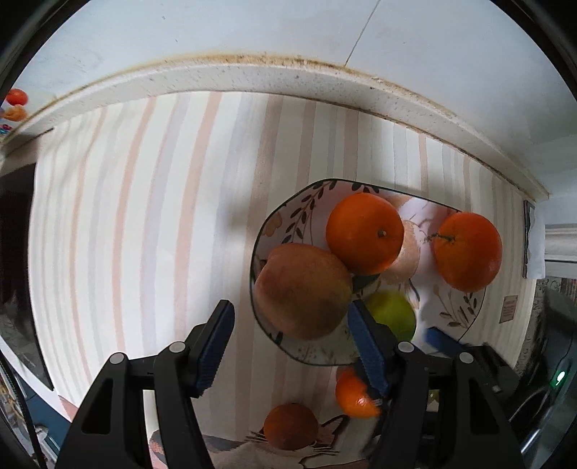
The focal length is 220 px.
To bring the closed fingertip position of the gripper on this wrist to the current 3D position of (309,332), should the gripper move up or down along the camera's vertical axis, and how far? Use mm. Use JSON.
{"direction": "down", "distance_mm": 19}

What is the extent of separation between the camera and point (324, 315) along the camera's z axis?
0.125m

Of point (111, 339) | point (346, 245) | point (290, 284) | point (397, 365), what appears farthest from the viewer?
point (111, 339)

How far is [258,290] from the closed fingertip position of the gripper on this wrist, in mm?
20

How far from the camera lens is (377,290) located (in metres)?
0.193

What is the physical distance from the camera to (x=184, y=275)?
18.1cm

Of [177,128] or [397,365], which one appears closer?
[397,365]

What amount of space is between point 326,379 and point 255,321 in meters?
0.098

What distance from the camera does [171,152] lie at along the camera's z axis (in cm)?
17.8

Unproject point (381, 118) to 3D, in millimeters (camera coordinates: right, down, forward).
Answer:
(104, -143, 205)

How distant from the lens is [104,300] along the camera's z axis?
0.170 meters

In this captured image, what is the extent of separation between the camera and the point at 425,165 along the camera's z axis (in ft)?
0.682

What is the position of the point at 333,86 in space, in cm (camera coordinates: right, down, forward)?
(4.2, -15.1, 16.9)

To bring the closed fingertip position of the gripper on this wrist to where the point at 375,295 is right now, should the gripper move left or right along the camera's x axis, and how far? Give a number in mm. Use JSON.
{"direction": "right", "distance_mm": 66}

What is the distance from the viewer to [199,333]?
0.267 ft

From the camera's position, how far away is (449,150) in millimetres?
211

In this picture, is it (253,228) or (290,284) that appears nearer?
(290,284)

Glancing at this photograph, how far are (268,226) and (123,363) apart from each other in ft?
0.424

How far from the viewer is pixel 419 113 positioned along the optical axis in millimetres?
178

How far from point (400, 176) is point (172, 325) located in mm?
273

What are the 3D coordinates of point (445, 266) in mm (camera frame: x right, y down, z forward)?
(139, 19, 162)

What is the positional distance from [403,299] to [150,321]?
229mm

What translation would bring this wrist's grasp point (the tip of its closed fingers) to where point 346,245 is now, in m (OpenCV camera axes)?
(0.038, -0.035, 0.016)

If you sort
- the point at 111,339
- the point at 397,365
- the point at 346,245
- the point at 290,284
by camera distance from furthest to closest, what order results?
1. the point at 111,339
2. the point at 346,245
3. the point at 290,284
4. the point at 397,365

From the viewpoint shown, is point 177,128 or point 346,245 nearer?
point 346,245

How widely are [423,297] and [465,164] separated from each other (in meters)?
0.192

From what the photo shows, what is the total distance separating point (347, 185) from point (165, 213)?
6.37 inches
